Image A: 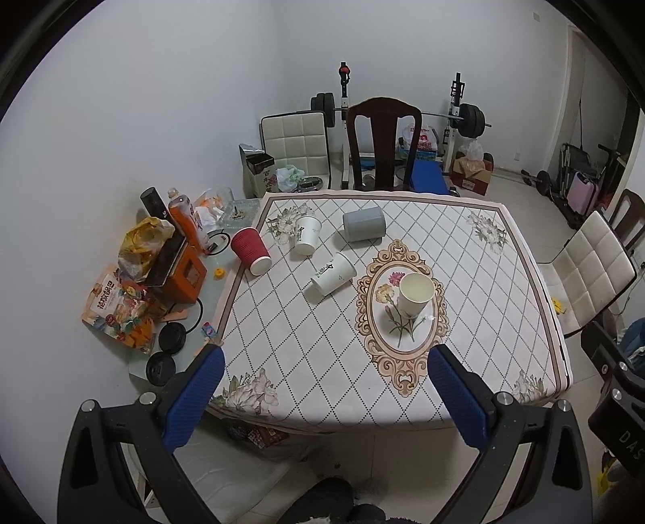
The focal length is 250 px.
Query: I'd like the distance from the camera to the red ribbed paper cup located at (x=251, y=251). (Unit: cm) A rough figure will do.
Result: Somewhere near 60 centimetres.
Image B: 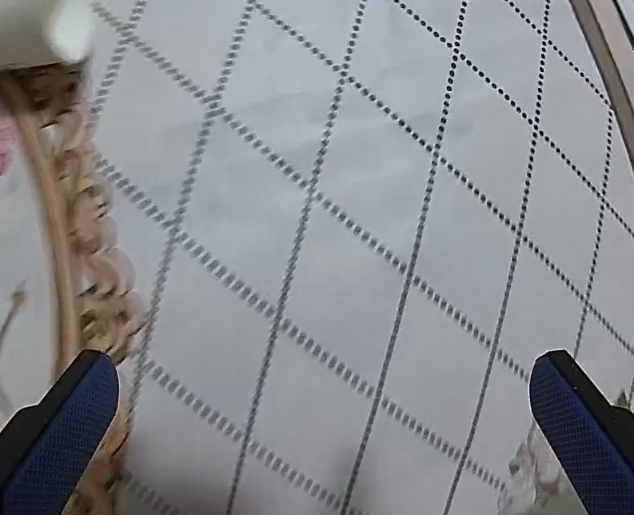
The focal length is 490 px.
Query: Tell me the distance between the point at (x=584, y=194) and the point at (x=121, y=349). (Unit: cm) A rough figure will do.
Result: The distance is about 27 centimetres.
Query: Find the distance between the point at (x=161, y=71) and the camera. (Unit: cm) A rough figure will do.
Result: Looks like 22 centimetres.
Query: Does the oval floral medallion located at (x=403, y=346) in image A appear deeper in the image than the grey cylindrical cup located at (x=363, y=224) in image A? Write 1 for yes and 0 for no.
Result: 0
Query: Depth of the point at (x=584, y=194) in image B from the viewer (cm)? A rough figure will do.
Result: Approximately 26 centimetres.
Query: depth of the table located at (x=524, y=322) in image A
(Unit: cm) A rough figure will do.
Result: Around 46 centimetres.
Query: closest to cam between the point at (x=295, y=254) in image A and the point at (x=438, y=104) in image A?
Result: The point at (x=295, y=254) in image A is in front.
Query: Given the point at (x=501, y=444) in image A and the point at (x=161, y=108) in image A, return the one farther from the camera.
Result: The point at (x=161, y=108) in image A is more distant.
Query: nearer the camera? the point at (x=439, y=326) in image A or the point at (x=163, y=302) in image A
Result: The point at (x=439, y=326) in image A is nearer.
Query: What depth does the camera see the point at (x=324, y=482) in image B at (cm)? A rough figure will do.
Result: The depth is 23 centimetres.
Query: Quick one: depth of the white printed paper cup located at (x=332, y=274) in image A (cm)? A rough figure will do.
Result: I'd estimate 54 centimetres.
